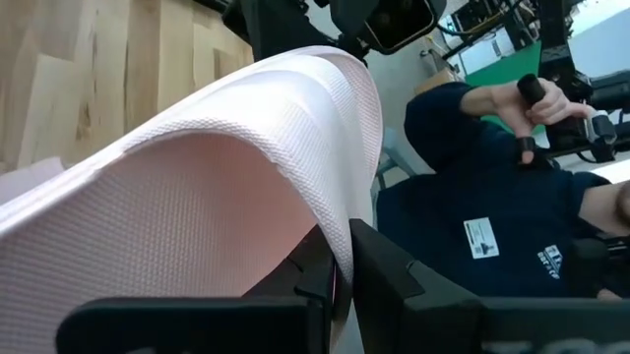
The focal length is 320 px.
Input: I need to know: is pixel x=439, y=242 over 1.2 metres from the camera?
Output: Nope.
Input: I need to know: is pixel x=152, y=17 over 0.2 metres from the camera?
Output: Yep.
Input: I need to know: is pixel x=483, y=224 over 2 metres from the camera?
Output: Nope.
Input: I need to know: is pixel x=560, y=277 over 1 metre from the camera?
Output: Nope.
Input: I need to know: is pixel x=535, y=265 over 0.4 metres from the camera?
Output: Yep.
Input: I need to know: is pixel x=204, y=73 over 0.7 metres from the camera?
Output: Nope.
